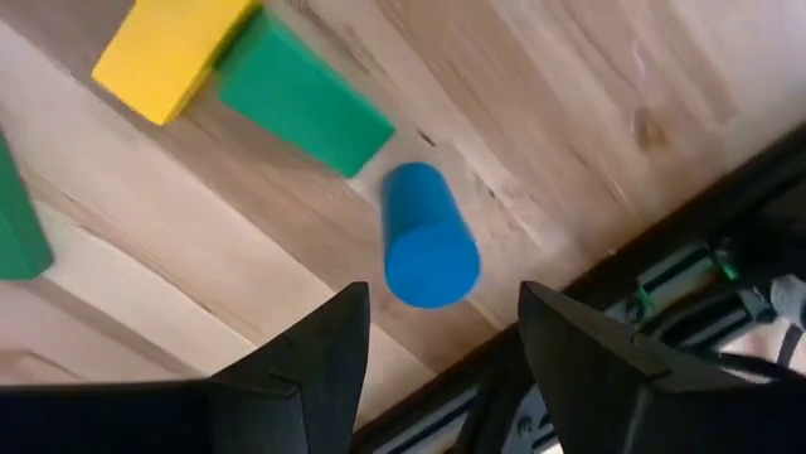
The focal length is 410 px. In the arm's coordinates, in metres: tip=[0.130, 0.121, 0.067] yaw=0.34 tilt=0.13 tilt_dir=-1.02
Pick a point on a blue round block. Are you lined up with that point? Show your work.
Blue round block: pixel (428, 240)
Where the gripper would land: (441, 256)
Gap right in the picture: about -0.004 m
Gap up in the picture: about 0.006 m
Picture right, in the arm's axes = (cos(yaw), sin(yaw)) = (cos(0.34), sin(0.34)) = (0.943, 0.333)
Picture up, in the arm's axes = (-sin(yaw), cos(yaw)) = (-0.333, 0.943)
Move = gap right * picture right + gap up * picture up = -0.004 * (0.943, 0.333) + 0.006 * (-0.333, 0.943) = (-0.006, 0.004) m
Goal = tip + move = (0.130, 0.121) + (-0.006, 0.004) = (0.124, 0.125) m
Distance to move = sqrt((-0.006)^2 + 0.004^2) = 0.007 m
Lined up (within 0.02 m)? 0.007 < 0.02, so yes
